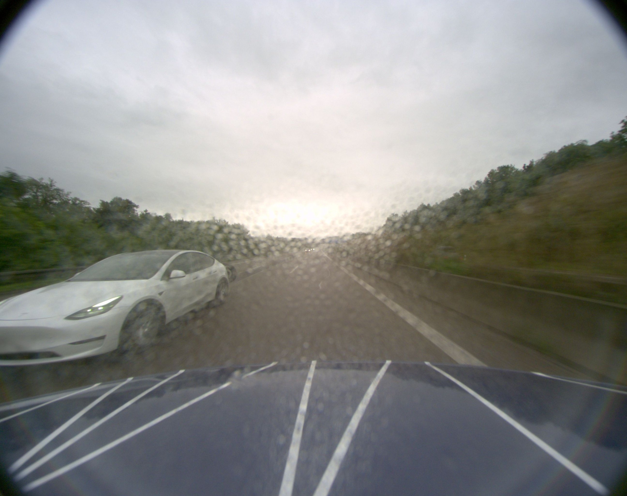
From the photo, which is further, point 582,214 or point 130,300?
point 582,214

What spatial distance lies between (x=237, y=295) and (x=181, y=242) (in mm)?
23965

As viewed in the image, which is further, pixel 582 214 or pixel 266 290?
pixel 266 290

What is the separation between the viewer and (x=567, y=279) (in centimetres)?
387

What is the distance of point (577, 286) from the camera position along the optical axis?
11.3 ft

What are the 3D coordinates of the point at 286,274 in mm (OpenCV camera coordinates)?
(-1790, 1559, 14142)

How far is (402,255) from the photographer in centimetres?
1025

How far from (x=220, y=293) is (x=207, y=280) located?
818 millimetres

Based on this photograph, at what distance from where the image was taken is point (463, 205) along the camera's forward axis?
59.8 m

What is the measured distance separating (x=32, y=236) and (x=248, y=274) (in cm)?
1211

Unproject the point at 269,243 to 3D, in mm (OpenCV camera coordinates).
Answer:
(-16082, -2576, 77400)

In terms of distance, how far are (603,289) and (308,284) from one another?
836cm

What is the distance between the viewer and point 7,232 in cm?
1250

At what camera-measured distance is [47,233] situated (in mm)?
14795

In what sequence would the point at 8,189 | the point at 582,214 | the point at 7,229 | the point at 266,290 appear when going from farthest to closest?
the point at 8,189 → the point at 7,229 → the point at 266,290 → the point at 582,214

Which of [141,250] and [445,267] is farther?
[141,250]

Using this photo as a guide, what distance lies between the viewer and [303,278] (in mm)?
12265

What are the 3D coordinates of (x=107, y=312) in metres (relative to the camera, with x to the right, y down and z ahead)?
(-2.97, 0.88, 3.15)

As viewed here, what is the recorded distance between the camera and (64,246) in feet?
53.0

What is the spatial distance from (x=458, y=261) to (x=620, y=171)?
46.8 meters

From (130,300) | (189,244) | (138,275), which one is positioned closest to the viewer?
(130,300)

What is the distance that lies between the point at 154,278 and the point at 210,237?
3050 cm

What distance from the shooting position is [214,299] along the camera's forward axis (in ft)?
19.1
